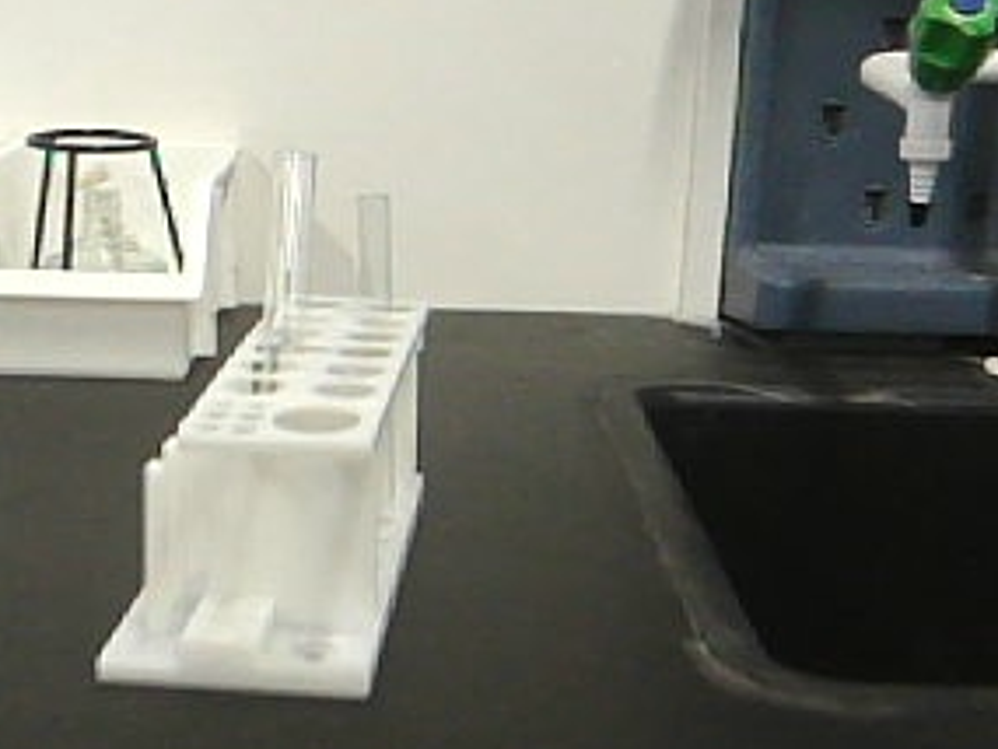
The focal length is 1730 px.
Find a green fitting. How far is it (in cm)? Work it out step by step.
Location: (961, 15)
Edge pixels: (914, 14), (989, 51)
Apparent span = √((989 − 914)² + (51 − 14)²) = 84 px
Physical span ≈ 3.9 cm
Distance = focal length × physical span / apparent span = 1730 × 3.9 / 84 = 80.3 cm
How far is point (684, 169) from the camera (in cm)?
119.6
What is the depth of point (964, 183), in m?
1.165
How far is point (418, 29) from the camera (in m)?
1.172
